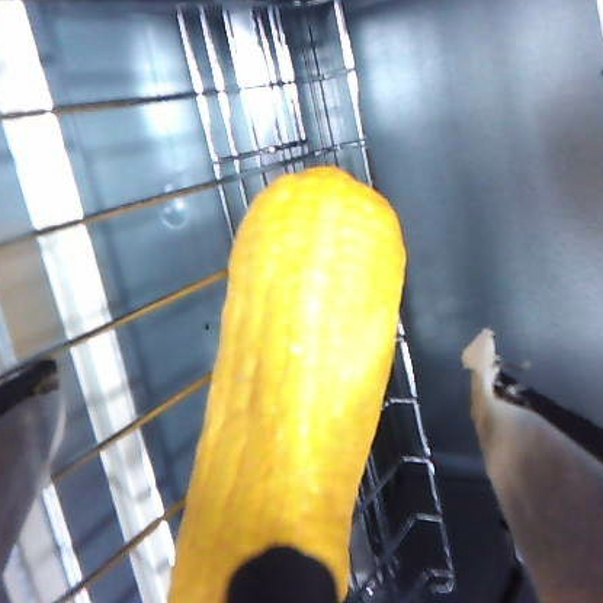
<question>Find the distance between the corn at column 305, row 372 and the camera. No need to be exact.</question>
<answer>0.14 metres</answer>
